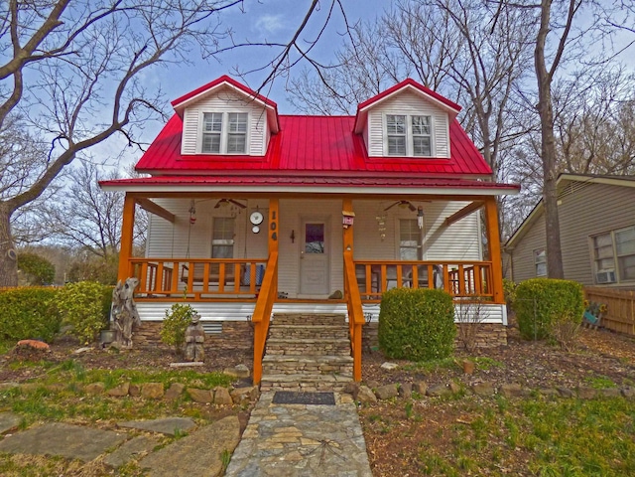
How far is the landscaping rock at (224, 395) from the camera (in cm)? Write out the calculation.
Endpoints: (213, 401), (233, 401)
True size ≈ 23.2 cm
Apparent size = 233 − 213 = 20 px
Focal length ≈ 380 px
Depth = focal length × true size / apparent size = 380 × 23.2 / 20 = 440.8 cm
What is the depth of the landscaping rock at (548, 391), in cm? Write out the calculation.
Endpoints: (539, 392), (558, 392)
True size ≈ 22.9 cm
Apparent size = 558 − 539 = 19 px
Depth = focal length × true size / apparent size = 380 × 22.9 / 19 = 458.0 cm
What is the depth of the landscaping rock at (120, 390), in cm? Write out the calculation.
Endpoints: (108, 394), (129, 384)
True size ≈ 29.6 cm
Apparent size = √((129 − 108)² + (394 − 384)²) = 23 px
Depth = focal length × true size / apparent size = 380 × 29.6 / 23 = 489.0 cm
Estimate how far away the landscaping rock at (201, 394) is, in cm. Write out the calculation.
Endpoints: (187, 392), (213, 395)
True size ≈ 31.8 cm
Apparent size = √((213 − 187)² + (395 − 392)²) = 26 px
Depth = focal length × true size / apparent size = 380 × 31.8 / 26 = 464.8 cm
